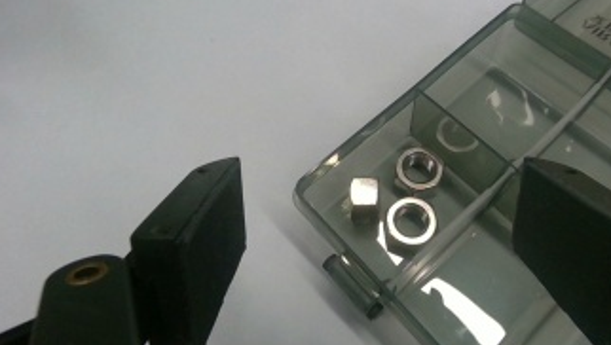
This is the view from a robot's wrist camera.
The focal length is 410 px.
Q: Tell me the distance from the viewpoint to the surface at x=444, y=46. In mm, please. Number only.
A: 217
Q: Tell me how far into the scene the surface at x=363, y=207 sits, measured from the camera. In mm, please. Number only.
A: 166
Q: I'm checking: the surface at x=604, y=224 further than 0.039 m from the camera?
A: yes
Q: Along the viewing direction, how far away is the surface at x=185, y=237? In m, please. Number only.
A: 0.070
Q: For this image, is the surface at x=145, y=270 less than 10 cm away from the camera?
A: yes
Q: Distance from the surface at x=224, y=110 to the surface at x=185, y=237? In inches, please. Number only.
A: 6.2
